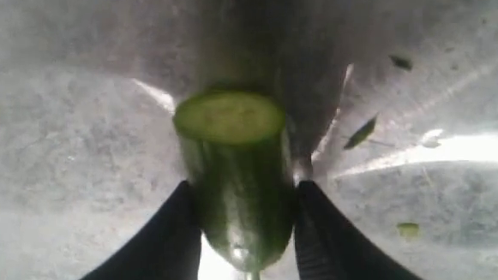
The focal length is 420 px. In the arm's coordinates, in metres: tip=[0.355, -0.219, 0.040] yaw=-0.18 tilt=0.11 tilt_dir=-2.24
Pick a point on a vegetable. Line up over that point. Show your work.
Vegetable: pixel (231, 162)
Where the gripper would land: (248, 212)
Offset right in the picture: about -0.004 m
Offset up in the picture: about 0.027 m
Picture right, in the arm's axes = (cos(yaw), sin(yaw)) = (cos(-0.18), sin(-0.18)) = (0.984, -0.179)
Picture up, in the arm's axes = (-sin(yaw), cos(yaw)) = (0.179, 0.984)
Move = offset right * picture right + offset up * picture up = -0.004 * (0.984, -0.179) + 0.027 * (0.179, 0.984) = (0.001, 0.027) m
Goal = tip + move = (0.355, -0.219) + (0.001, 0.027) = (0.356, -0.192) m
Distance to move = sqrt(0.001^2 + 0.027^2) = 0.027 m
Lined up to begin with (within 0.02 m)? 0.027 >= 0.02, so no
